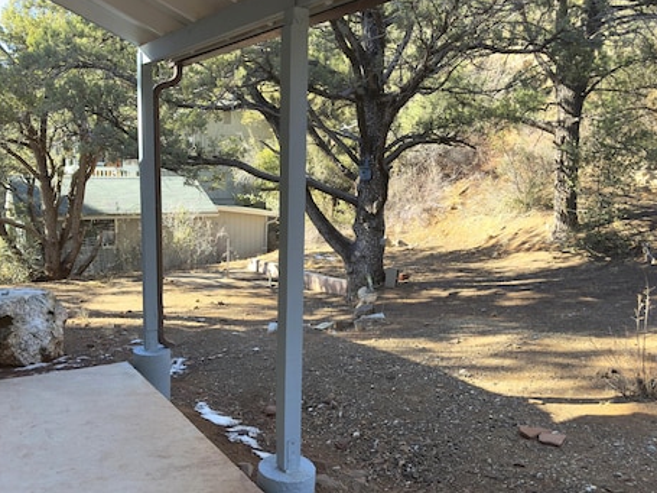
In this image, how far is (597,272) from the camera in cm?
1060

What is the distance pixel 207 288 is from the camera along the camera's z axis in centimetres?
1084

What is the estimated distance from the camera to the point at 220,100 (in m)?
9.31

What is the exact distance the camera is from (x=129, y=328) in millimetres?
6742

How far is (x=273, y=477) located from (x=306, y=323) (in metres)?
5.03

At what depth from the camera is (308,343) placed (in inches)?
251

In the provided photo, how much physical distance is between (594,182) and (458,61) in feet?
11.8

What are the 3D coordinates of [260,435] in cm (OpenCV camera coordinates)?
(-44, 122, 397)

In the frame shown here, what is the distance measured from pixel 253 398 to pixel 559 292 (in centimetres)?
624

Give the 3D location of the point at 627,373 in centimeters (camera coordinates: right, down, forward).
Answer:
(239, 103, 515)

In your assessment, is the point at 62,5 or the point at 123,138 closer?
the point at 62,5

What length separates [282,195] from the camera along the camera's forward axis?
8.94 feet

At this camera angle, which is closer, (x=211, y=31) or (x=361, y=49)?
(x=211, y=31)

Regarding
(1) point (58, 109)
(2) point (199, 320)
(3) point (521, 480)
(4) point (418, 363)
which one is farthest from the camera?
(1) point (58, 109)

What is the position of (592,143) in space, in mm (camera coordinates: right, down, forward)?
(4347, -1683, 10731)

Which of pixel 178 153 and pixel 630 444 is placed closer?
pixel 630 444

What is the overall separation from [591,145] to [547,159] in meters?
4.78

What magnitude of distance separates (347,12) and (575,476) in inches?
109

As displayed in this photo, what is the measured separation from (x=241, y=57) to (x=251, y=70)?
44cm

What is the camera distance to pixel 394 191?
750 inches

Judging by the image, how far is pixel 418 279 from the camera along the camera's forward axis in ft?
37.1

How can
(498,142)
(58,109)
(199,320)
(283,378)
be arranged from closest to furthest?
(283,378), (199,320), (58,109), (498,142)

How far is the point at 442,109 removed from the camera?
1021 centimetres
